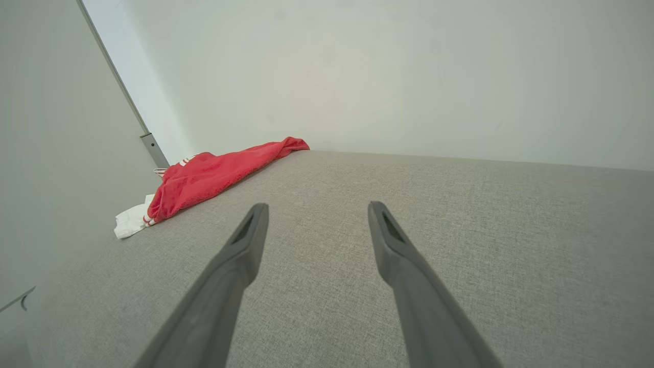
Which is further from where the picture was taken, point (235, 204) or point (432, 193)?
point (235, 204)

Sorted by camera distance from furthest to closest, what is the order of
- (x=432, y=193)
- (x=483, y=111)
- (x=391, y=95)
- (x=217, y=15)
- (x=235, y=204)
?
1. (x=217, y=15)
2. (x=391, y=95)
3. (x=483, y=111)
4. (x=235, y=204)
5. (x=432, y=193)

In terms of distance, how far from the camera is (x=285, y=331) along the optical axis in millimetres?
189

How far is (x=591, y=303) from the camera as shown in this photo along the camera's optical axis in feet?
0.479

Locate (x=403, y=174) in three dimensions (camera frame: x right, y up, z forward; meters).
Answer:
(0.102, 0.038, 0.332)

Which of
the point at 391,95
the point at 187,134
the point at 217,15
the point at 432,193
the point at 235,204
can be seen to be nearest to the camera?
the point at 432,193

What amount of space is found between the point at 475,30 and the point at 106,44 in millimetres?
1113

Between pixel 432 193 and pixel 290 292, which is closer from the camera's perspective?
pixel 290 292

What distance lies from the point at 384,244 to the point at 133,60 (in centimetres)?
120.8

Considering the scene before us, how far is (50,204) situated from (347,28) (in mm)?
1033

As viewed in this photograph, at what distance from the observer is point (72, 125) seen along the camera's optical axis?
0.788 metres

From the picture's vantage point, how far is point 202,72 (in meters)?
0.813

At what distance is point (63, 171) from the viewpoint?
78.3 cm

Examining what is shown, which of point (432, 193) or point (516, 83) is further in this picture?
point (516, 83)

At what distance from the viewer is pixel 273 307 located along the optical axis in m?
0.208

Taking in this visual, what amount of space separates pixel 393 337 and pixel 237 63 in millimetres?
796

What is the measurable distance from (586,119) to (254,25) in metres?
0.727

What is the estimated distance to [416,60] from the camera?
48.1 centimetres

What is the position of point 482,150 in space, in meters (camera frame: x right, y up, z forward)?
(0.312, 0.105, 0.496)

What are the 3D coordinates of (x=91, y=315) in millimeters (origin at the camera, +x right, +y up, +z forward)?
(-260, -125, 267)

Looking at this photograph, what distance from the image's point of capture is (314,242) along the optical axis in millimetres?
258

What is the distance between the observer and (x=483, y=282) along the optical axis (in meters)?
0.176

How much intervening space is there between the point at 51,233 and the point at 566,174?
4.171 feet
